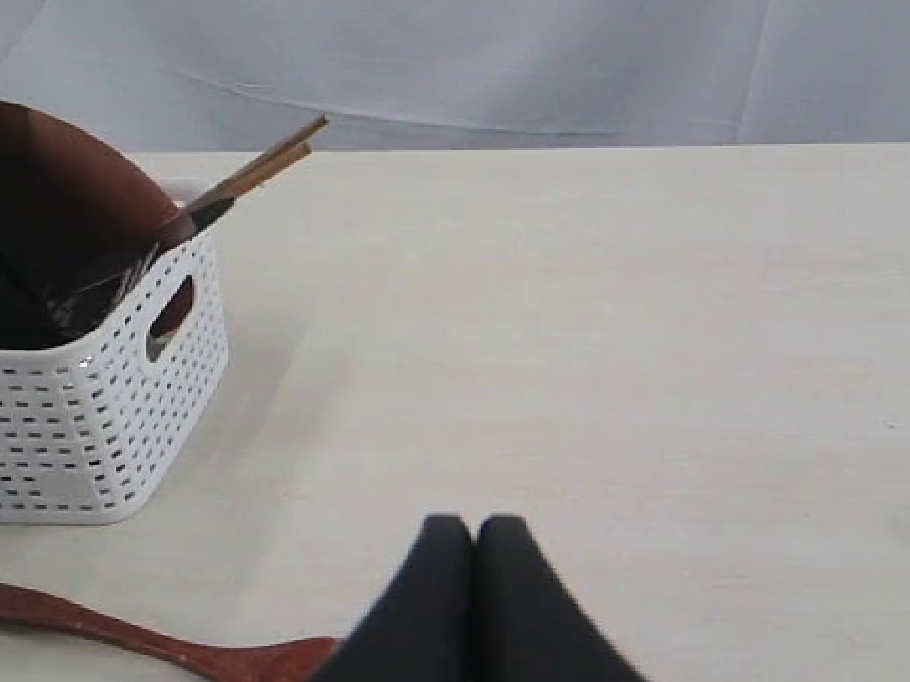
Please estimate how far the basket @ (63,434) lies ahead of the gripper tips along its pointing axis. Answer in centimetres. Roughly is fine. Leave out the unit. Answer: 22
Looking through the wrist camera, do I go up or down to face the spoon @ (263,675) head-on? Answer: down
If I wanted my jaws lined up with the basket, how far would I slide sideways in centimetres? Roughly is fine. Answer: left: 14
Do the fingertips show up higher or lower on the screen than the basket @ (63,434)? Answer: lower
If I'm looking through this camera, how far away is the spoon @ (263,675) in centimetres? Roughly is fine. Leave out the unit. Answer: 32
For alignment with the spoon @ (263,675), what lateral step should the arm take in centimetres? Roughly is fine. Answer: left: 6
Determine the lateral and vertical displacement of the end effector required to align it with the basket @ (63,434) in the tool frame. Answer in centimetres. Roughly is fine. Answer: left: 14 and down: 8
